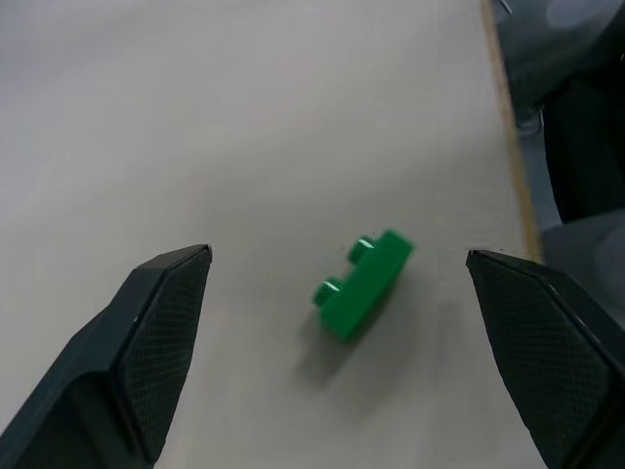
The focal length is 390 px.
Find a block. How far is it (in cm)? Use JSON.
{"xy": [346, 302], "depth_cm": 10.5}
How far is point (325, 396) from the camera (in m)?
0.109
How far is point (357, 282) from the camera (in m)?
0.106
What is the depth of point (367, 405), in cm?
10.6
